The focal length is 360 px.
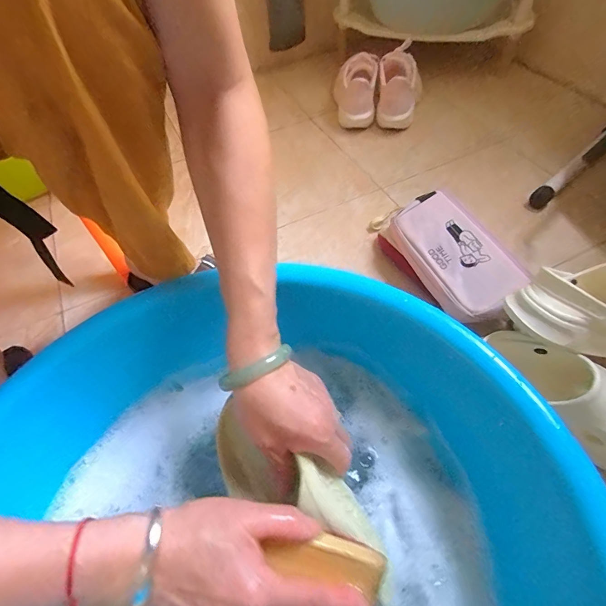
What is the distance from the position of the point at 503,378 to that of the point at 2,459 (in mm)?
458

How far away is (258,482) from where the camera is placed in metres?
0.318

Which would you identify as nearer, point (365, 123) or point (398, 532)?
point (398, 532)

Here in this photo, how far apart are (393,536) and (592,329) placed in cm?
29.3

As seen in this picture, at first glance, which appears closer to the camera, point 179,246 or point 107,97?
point 107,97

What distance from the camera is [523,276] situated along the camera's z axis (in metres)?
0.459

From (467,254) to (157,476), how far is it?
47.2cm

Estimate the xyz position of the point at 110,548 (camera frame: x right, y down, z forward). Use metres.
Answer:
(-0.117, 0.150, 0.218)

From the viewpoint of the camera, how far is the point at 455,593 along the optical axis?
30.2cm

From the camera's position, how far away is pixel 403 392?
0.383 m

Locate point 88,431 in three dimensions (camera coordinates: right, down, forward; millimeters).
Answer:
(-232, 139, 386)

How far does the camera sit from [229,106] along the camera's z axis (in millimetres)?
259

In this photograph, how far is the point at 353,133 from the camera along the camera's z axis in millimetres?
810

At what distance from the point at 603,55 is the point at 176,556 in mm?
1095

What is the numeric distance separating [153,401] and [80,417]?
0.242ft

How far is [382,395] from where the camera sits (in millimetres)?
397

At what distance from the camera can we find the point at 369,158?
75.8 centimetres

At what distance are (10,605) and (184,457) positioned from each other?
0.186m

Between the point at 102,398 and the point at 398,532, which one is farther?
the point at 102,398

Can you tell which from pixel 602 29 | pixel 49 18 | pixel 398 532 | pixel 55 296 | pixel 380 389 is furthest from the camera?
pixel 602 29

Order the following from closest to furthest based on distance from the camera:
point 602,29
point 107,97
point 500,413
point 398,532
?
1. point 107,97
2. point 500,413
3. point 398,532
4. point 602,29

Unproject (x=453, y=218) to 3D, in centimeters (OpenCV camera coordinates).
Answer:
(22.3, -12.5, 52.7)

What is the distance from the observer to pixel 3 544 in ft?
0.655
